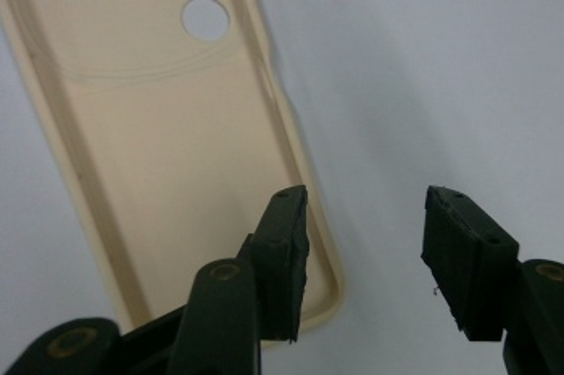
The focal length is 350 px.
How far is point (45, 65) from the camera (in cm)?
12.3
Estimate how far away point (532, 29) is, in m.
0.18
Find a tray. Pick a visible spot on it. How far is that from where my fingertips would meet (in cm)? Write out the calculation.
Where the fingertips would meet: pixel (363, 213), depth ≈ 11.2 cm
Tray: pixel (161, 107), depth ≈ 13.3 cm
Forward = object depth − fingertip depth = 13.3 − 11.2 = 2.1 cm
Right of the fingertips ≈ -7.5 cm
Down from the fingertips ≈ -3.9 cm
Straight-line distance = √(forward² + right² + down²) = √(2.1² + (-7.5)² + (-3.9)²) = 8.7 cm
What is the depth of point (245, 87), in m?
0.14
